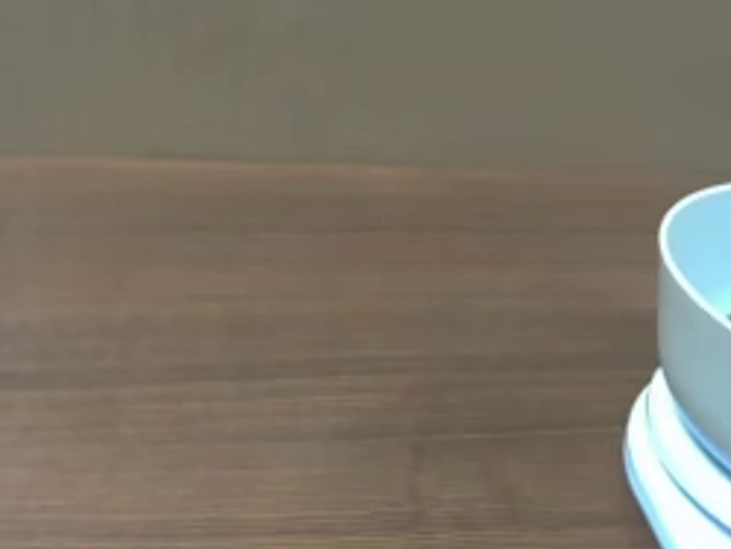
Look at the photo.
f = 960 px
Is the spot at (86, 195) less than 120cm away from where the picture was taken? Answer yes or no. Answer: yes
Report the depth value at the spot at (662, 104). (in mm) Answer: The camera is 634mm from the spot at (662, 104).
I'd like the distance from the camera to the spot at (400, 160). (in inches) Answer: 24.9in or so.
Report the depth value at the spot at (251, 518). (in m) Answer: That's 0.341m.
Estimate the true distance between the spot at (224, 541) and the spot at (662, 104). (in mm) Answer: Best guess: 442mm.
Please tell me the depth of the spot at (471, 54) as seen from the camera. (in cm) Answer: 60.4cm, roughly.
